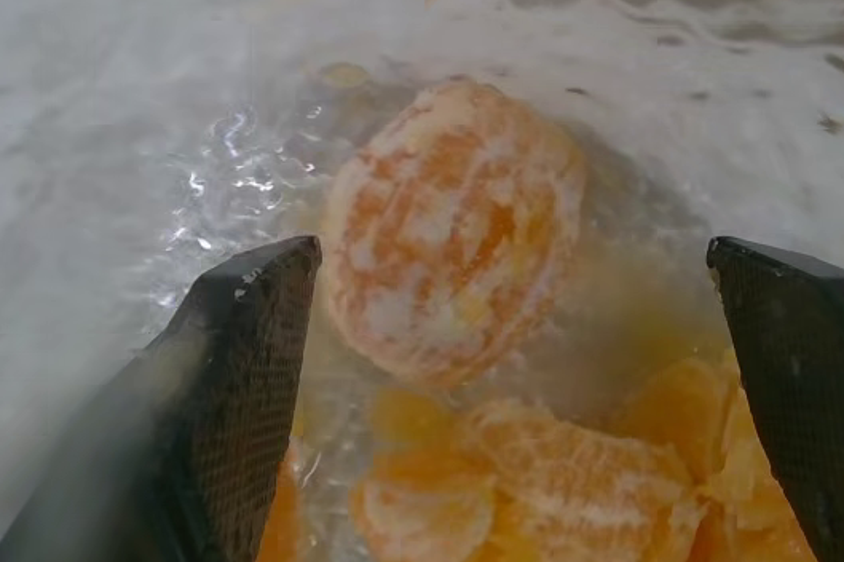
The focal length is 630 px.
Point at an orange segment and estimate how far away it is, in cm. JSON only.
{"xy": [450, 229], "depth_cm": 10.1}
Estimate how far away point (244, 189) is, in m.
0.121
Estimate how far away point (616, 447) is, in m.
0.095
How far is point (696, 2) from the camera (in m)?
0.126
